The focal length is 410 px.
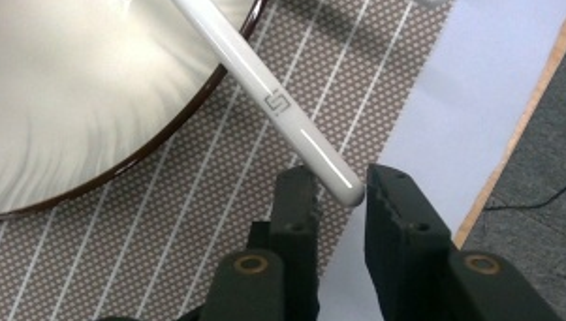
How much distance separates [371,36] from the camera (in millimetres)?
129

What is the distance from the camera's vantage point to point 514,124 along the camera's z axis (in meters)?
0.131

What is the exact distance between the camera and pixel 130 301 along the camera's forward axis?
138mm

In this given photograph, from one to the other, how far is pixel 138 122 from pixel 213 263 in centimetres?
5.3

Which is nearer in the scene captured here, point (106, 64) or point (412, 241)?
point (412, 241)

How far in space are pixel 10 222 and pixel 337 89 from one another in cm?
11.5

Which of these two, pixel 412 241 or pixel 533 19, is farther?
pixel 533 19

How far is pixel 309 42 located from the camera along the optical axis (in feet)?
0.428

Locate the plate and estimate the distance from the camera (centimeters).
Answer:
(93, 89), 12.4 centimeters

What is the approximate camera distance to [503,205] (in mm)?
773

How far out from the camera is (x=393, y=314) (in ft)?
0.248

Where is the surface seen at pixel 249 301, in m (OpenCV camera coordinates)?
(-0.005, 0.021, 0.061)

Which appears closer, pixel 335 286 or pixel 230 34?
pixel 230 34

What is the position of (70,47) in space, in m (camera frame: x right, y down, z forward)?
(-0.062, -0.033, 0.124)

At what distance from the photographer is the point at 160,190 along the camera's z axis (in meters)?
0.135

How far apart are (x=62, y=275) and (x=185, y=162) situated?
56 mm

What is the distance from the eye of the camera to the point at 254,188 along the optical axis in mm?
134

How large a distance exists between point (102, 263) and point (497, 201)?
79.7 centimetres
